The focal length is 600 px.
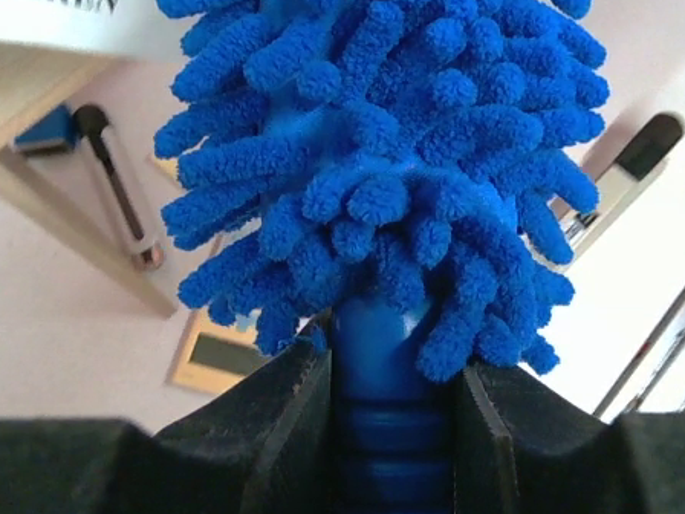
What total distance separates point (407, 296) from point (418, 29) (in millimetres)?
48

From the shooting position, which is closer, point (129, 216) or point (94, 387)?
point (94, 387)

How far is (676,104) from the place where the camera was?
1.667 feet

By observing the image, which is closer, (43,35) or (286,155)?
(286,155)

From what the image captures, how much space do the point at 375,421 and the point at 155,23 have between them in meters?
0.154

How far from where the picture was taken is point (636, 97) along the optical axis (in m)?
0.513

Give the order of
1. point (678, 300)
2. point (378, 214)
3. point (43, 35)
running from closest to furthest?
point (378, 214) < point (43, 35) < point (678, 300)

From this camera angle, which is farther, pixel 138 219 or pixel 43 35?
pixel 138 219

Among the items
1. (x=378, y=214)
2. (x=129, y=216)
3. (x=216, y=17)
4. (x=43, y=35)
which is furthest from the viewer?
(x=129, y=216)

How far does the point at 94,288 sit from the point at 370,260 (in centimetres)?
43.0

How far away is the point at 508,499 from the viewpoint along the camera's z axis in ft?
0.203

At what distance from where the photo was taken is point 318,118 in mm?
107

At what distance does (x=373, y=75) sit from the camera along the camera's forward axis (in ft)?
0.343

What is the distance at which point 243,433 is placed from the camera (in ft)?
0.252

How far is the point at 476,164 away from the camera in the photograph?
0.347 feet

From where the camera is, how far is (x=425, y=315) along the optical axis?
10.6 cm

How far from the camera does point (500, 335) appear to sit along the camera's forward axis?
0.103m

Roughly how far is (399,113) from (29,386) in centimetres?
44.9

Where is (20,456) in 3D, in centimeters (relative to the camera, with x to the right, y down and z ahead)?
(-1.7, 1.1, 3.4)

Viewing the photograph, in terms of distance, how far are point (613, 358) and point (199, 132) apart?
40.6cm

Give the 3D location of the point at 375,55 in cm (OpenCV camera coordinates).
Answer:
(0.6, -3.5, 10.4)

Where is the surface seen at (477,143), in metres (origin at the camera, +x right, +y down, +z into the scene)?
(0.024, -0.020, 0.105)
